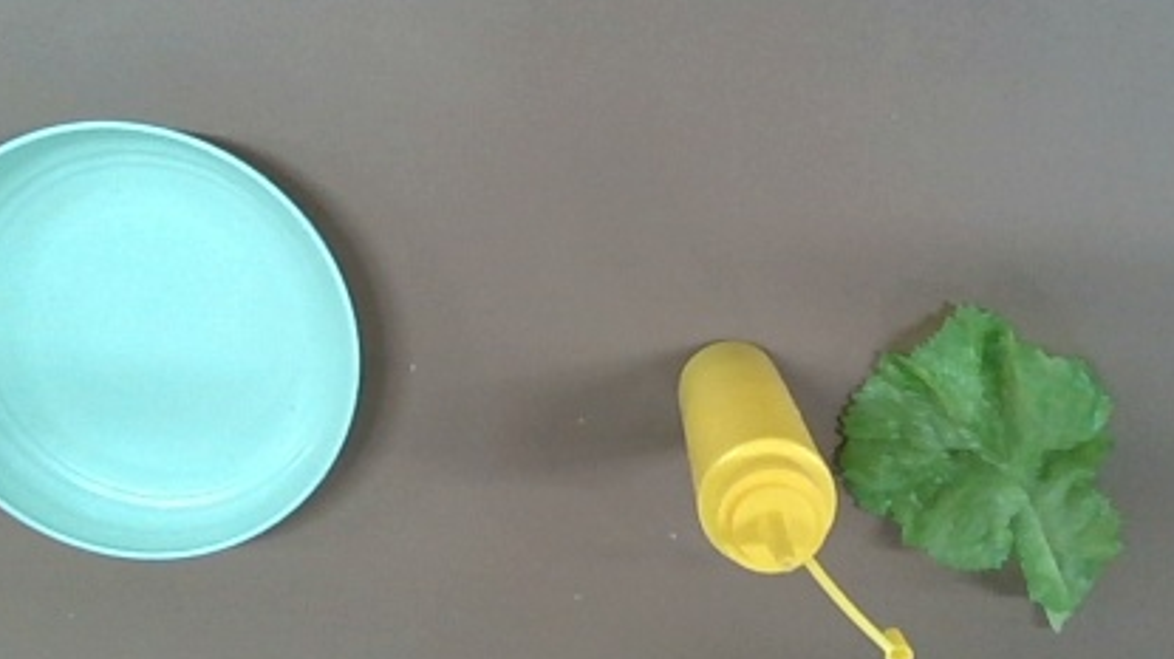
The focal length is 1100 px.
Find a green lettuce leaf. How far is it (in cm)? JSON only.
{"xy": [974, 434], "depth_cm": 50.4}
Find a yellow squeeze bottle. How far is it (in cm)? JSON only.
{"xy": [768, 499], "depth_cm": 36.2}
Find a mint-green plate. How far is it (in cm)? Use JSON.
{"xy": [131, 349], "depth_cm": 49.2}
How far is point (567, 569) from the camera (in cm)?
52.9
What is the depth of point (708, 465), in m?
0.386
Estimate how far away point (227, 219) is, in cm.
47.5
